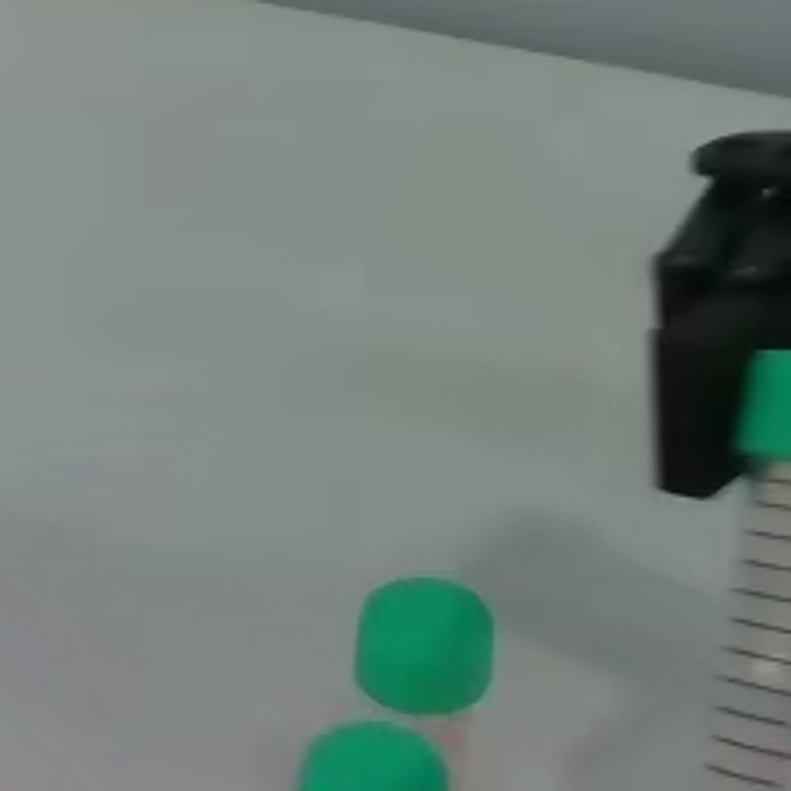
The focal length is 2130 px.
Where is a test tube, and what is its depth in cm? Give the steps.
Pixel: (428, 628)
Opposite edges: (356, 658), (483, 695)
Size in pixels = √((483 − 356)² + (695 − 658)²) = 132 px
Actual size ≈ 2.0 cm
Distance = focal length × actual size / size in pixels = 2130 × 2.0 / 132 = 32.3 cm
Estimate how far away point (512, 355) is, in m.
0.623
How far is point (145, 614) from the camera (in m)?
0.503
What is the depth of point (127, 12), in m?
0.811
